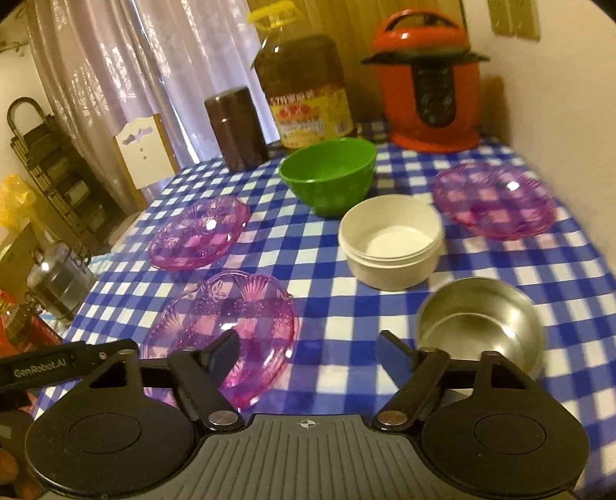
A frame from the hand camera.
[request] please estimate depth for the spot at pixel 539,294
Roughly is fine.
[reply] roughly 23 cm
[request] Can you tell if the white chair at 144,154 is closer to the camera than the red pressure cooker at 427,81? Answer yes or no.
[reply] no
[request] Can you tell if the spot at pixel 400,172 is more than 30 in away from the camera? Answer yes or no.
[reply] no
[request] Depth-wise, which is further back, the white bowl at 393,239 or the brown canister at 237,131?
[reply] the brown canister
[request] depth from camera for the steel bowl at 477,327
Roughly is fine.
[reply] roughly 23 cm
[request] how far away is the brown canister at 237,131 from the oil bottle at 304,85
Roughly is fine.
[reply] roughly 20 cm
